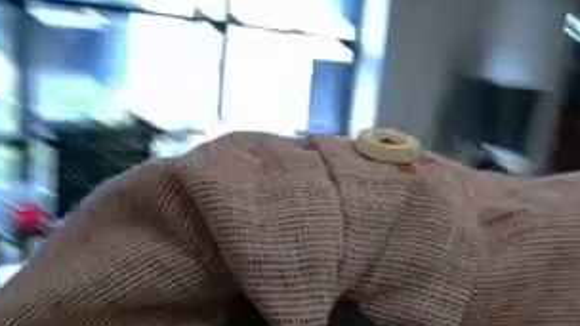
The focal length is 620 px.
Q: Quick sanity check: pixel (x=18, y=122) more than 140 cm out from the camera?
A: yes
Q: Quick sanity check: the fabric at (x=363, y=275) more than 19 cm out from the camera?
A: no
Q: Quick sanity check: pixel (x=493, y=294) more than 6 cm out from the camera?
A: yes
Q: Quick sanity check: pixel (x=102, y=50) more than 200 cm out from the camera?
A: yes
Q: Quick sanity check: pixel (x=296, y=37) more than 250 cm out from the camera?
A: yes
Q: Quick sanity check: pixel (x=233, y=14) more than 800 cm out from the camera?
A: no
